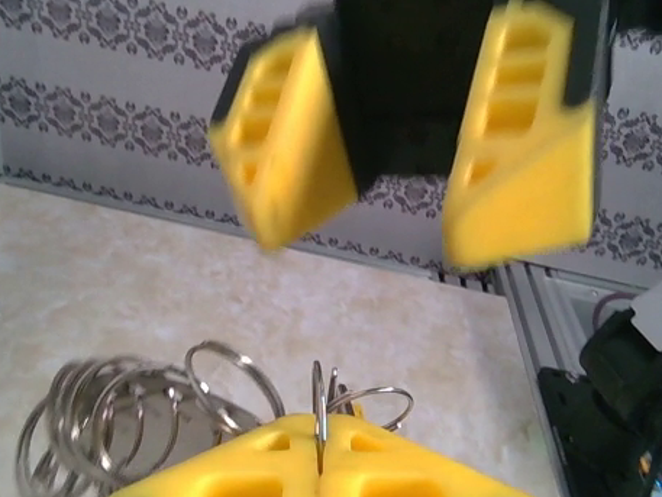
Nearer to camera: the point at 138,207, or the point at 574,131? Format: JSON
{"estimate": "point at 574,131"}
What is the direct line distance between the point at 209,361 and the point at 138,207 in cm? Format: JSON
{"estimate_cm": 31.1}
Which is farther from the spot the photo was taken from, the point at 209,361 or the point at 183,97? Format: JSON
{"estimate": "point at 183,97"}
